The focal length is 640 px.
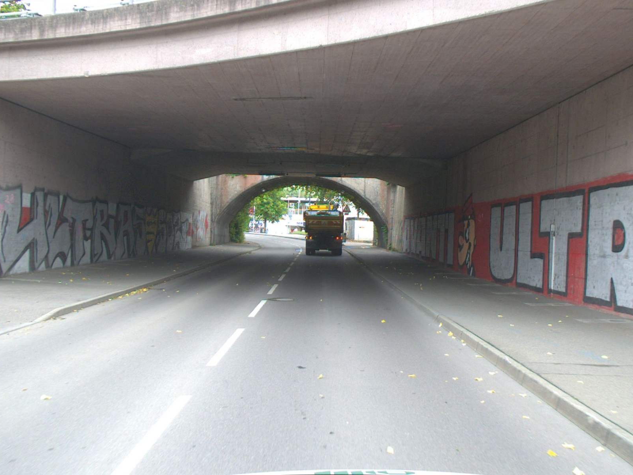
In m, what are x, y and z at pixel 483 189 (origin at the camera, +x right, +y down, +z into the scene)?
(5.89, -1.62, 22.42)

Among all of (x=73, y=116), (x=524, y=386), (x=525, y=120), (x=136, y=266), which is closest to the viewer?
(x=524, y=386)

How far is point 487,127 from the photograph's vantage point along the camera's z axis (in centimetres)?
1921

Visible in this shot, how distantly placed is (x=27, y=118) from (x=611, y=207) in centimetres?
1514

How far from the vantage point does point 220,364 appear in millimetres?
7797

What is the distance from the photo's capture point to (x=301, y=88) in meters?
14.4

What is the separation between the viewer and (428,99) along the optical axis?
15.2m

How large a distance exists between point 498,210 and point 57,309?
13811mm

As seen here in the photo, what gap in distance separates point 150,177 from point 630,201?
24.0m

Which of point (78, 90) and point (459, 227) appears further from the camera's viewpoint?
point (459, 227)

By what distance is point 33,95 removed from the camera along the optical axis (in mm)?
16052

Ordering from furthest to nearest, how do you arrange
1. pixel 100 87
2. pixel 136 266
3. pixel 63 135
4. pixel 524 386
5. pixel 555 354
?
pixel 136 266 > pixel 63 135 > pixel 100 87 > pixel 555 354 > pixel 524 386

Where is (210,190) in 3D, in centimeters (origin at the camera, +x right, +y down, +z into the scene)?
(-829, -347, 5021)

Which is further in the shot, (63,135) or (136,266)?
(136,266)

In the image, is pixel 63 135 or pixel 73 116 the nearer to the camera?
pixel 73 116

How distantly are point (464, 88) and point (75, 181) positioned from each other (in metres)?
13.8

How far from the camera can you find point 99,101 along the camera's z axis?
16.5 meters

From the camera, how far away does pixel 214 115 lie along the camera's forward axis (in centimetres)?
1825

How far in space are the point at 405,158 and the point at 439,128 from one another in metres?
9.17

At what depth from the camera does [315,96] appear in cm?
1535

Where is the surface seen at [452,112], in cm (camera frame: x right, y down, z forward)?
(361, -316, 1688)

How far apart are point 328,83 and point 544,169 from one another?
20.8 feet

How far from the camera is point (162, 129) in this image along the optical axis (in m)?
21.7
